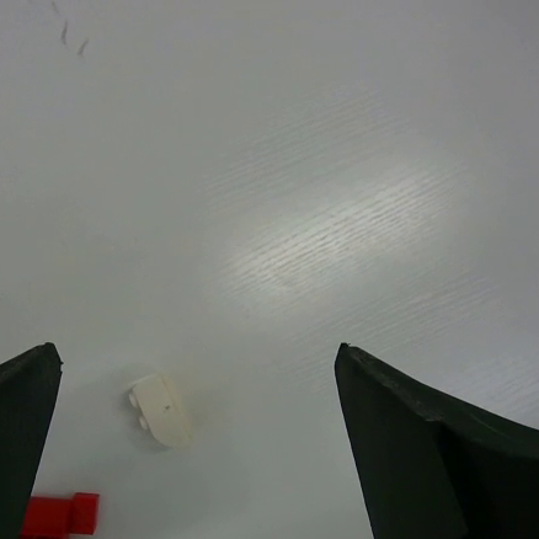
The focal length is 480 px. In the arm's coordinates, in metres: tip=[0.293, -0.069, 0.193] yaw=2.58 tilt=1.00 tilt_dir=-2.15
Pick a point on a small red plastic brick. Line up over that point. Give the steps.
Small red plastic brick: pixel (53, 517)
Spot straight below the gripper: (200, 357)
Gap right in the image ≈ -0.094 m
Gap up in the image ≈ -0.100 m
Image right, in the arm's axes = (cos(yaw), sin(yaw)) = (cos(2.58), sin(2.58)) = (-0.846, 0.533)
Image up, in the arm's axes = (-sin(yaw), cos(yaw)) = (-0.533, -0.846)
Move = gap right × image right + gap up × image up = -0.094 × (-0.846, 0.533) + (-0.100) × (-0.533, -0.846) = (0.133, 0.034) m
New position = tip + move = (0.293, -0.069) + (0.133, 0.034) = (0.426, -0.035) m
Length of the move = √(0.133² + 0.034²) = 0.137 m
Already lined up (within 0.02 m)? 0.137 ≥ 0.02, so no
